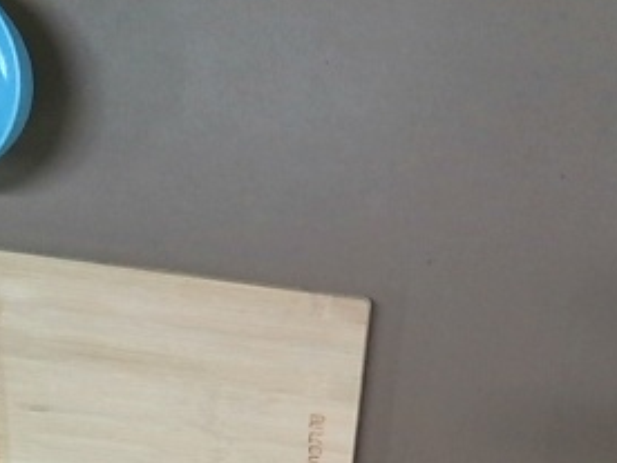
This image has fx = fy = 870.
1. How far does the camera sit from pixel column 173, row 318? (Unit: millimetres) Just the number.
613
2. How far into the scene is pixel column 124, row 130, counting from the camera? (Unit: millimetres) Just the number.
621
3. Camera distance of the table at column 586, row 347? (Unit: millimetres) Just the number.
572
